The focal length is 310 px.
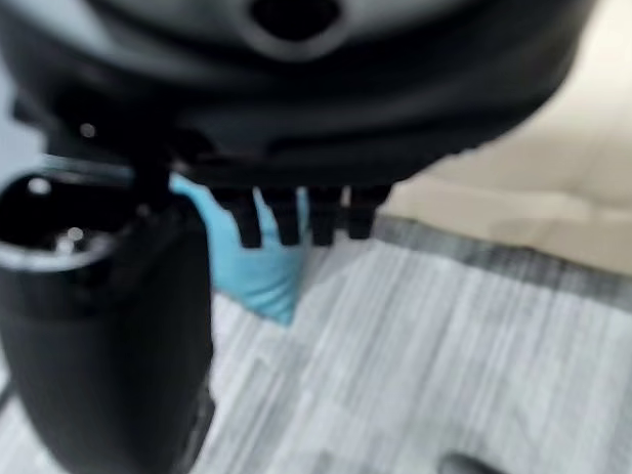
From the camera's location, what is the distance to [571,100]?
0.821ft

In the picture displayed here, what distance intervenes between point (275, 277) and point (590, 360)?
51.4cm

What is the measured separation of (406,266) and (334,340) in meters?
0.202

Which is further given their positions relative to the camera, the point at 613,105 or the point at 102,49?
the point at 613,105

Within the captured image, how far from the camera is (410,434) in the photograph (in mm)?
483

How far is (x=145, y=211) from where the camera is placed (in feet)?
0.282

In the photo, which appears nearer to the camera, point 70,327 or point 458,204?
point 70,327

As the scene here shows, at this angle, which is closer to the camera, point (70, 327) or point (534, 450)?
point (70, 327)

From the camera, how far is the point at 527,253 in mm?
530

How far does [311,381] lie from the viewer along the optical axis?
0.582m

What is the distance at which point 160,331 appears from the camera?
0.089 m

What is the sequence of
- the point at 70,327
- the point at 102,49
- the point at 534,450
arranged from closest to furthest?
1. the point at 102,49
2. the point at 70,327
3. the point at 534,450

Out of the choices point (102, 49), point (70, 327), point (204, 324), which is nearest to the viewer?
point (102, 49)

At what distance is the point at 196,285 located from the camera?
103 millimetres

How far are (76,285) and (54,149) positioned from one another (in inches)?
1.43

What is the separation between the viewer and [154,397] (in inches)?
3.62

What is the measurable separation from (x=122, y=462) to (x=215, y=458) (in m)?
0.628

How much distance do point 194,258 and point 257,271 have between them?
1.638ft

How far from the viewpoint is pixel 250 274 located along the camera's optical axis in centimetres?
60.4

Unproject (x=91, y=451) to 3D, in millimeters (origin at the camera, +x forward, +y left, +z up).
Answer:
(89, 66, -63)

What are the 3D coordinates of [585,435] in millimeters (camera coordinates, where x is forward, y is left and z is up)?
(405, -366, -270)

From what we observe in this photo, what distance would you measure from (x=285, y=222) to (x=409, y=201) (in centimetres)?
39.9

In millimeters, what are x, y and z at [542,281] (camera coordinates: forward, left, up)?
(503, -372, -73)
